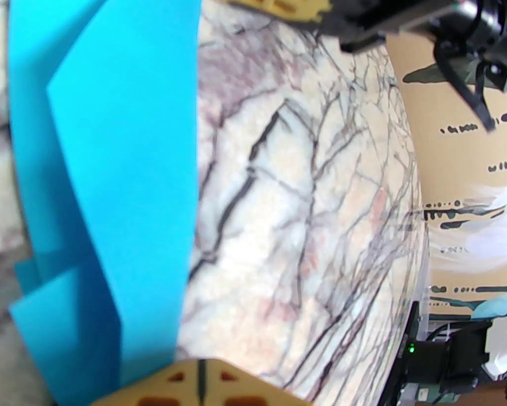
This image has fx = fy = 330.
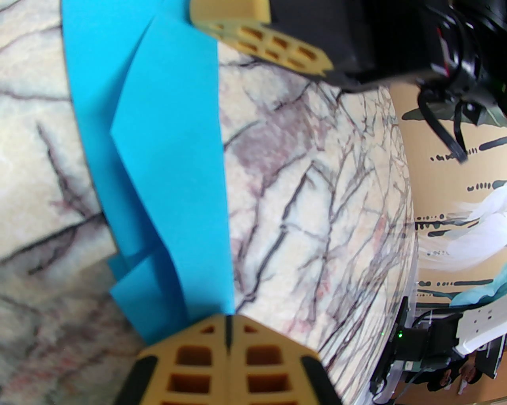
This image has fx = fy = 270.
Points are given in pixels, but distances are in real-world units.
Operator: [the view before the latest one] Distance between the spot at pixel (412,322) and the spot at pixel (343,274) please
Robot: Somewhere around 305mm.
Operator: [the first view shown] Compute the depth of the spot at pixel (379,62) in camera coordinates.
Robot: 375mm, roughly.
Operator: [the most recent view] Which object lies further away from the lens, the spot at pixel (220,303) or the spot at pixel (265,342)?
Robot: The spot at pixel (220,303) is further.
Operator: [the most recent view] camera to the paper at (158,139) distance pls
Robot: It's roughly 81mm from the lens.
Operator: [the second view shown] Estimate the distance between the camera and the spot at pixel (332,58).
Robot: It's 82mm away.
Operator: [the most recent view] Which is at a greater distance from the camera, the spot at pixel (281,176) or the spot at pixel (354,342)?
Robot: The spot at pixel (354,342) is deeper.
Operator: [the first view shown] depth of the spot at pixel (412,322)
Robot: Estimated at 409mm.
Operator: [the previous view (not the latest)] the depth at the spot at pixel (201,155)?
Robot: 106mm or so.
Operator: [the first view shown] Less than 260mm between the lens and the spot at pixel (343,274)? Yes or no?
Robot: yes
